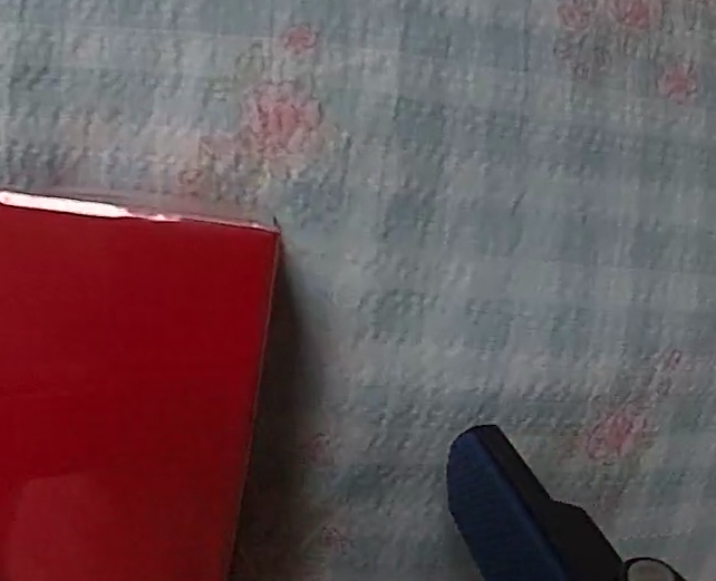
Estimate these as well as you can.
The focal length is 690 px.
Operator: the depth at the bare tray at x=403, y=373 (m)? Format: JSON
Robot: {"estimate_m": null}
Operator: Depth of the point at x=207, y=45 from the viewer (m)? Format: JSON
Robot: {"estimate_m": 0.125}
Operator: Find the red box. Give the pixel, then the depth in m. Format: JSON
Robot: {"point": [114, 471], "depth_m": 0.106}
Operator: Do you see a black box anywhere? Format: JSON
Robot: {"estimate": false}
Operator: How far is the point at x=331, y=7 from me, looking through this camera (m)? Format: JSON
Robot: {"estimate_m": 0.128}
